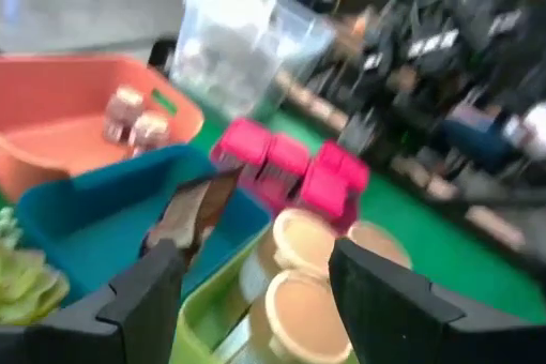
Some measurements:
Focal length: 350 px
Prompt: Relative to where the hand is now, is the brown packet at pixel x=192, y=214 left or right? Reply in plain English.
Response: The side of the gripper that the brown packet at pixel x=192, y=214 is on is the left.

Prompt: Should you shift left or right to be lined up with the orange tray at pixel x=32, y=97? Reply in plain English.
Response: With respect to the fingers, the orange tray at pixel x=32, y=97 is located on the left.

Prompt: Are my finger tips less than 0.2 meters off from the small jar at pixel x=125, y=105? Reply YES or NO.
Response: NO

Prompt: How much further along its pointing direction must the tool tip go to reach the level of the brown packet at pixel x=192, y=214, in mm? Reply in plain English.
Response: The gripper's remaining advance to be level with the brown packet at pixel x=192, y=214 is 138 millimeters.

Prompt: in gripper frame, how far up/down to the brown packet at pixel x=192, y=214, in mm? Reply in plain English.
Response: The TCP, moving up or down in the gripper frame to center on the brown packet at pixel x=192, y=214, needs to go 43 millimeters down.

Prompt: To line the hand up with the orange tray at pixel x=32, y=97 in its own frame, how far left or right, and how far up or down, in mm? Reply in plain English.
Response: The alignment correction needed for the orange tray at pixel x=32, y=97 in gripper coordinates is 218 millimeters left and 29 millimeters up.

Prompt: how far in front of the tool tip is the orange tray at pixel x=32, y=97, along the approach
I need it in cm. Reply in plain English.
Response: The along-axis distance from the fingertips to the orange tray at pixel x=32, y=97 works out to 29.2 centimeters.

